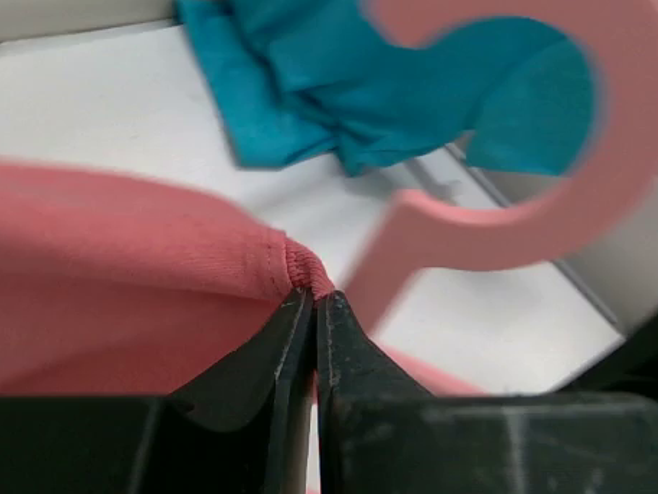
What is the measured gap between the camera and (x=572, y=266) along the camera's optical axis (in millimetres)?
722

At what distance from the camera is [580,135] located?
0.499 metres

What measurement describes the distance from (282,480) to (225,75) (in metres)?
0.651

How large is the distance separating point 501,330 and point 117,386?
1.624 ft

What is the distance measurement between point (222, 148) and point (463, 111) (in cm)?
25.8

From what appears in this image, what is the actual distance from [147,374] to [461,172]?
602 mm

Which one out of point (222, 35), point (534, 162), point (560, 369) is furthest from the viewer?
point (222, 35)

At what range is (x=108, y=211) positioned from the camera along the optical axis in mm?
170

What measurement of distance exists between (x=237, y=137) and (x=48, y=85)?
0.652ft

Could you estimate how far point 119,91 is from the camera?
24.02 inches

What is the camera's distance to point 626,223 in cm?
67.0

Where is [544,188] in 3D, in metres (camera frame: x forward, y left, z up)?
(0.722, -0.279, 0.076)

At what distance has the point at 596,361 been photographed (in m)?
0.191

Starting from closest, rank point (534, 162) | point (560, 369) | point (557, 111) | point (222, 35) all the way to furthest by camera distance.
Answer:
1. point (557, 111)
2. point (534, 162)
3. point (560, 369)
4. point (222, 35)

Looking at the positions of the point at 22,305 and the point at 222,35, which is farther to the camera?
the point at 222,35

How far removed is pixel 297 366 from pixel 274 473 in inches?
1.16

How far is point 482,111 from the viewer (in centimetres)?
53.8

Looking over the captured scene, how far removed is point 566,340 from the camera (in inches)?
24.94

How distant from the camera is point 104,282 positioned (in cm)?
17.2

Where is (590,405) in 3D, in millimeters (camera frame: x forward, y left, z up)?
(34, -16, -9)

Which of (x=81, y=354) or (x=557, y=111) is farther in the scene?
(x=557, y=111)

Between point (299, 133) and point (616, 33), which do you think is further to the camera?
point (299, 133)

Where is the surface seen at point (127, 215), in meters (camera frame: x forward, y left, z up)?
(0.170, 0.060, 0.009)
